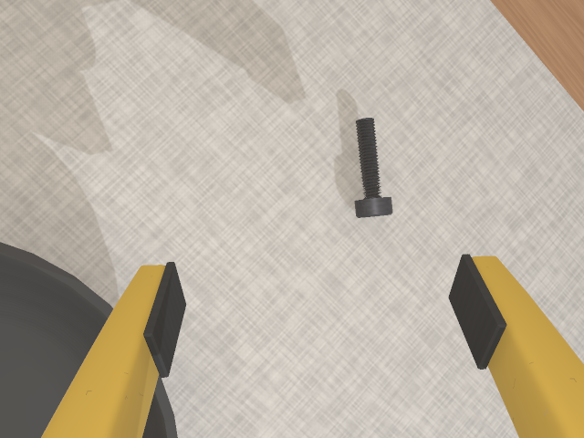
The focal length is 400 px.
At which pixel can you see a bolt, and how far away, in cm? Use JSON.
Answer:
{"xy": [370, 173], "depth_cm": 16.6}

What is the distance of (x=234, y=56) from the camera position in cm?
16.7

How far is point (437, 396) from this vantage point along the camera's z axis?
18.0cm

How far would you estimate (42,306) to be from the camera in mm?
141

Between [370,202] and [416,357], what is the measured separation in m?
0.074

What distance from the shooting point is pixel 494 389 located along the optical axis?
18.5 cm

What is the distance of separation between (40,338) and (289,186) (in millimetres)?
110

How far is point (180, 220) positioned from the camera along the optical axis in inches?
6.37

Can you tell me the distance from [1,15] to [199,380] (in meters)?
0.158

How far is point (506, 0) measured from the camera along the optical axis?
100.8 centimetres

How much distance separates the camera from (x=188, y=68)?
163 mm

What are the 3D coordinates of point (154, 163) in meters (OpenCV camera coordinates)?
(-0.054, -0.022, 0.160)

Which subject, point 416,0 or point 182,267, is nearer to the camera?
point 182,267

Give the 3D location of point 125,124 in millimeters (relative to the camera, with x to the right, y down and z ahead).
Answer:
(-65, -37, 159)

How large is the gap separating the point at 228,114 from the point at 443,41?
10.4 centimetres

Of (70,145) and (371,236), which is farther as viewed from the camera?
(371,236)

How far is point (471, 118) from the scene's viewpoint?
186mm
